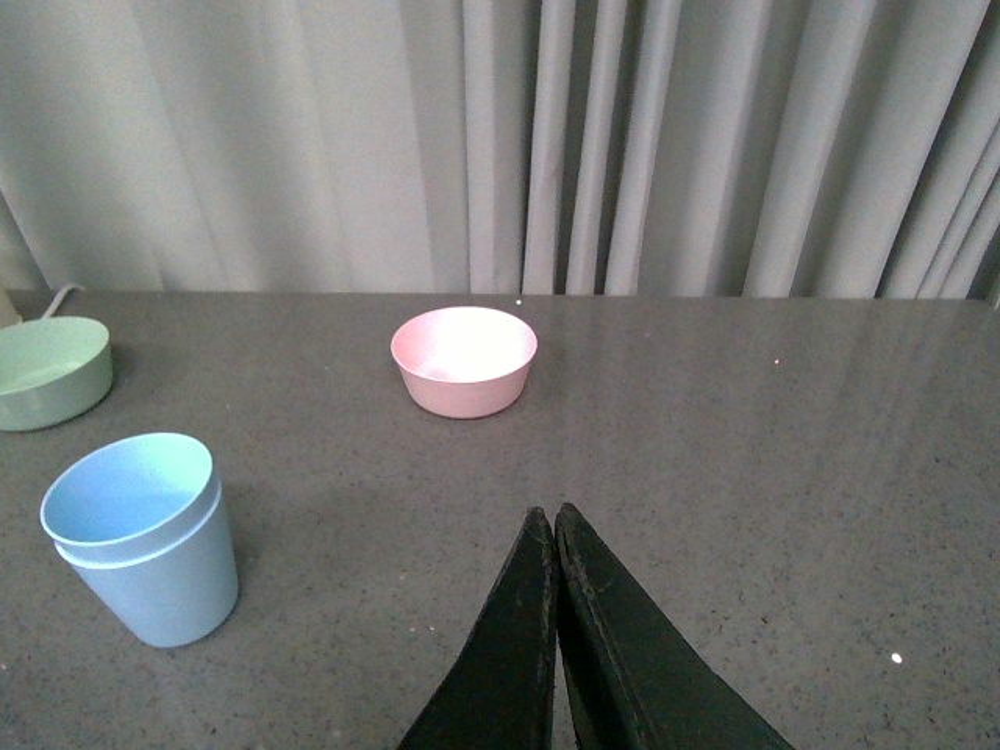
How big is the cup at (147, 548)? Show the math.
Real size ≈ 11.1 cm
Edges: (110, 444), (181, 644)
Apparent size = √((181 − 110)² + (644 − 444)²) = 212 px
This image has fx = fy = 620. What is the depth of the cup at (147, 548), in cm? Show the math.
Depth = focal length × real size / apparent size = 620 × 11.1 / 212 = 32.5 cm
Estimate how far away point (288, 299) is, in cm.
67.5
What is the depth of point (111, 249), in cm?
68.5
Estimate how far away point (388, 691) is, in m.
0.309
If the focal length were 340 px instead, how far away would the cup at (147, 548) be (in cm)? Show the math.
Depth = focal length × real size / apparent size = 340 × 11.1 / 212 = 17.8 cm
